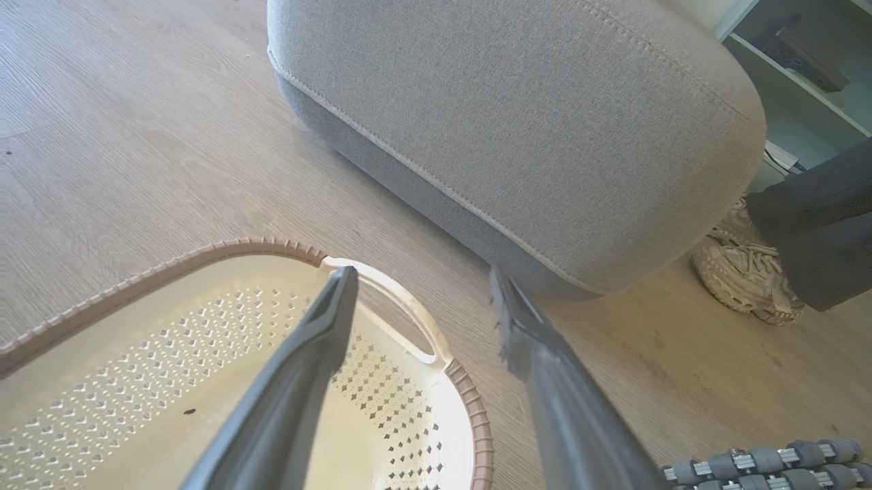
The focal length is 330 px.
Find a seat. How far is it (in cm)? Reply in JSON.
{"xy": [546, 122], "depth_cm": 31.5}
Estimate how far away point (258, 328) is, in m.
0.270
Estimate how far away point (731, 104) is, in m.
0.269
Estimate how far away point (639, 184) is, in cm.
30.2
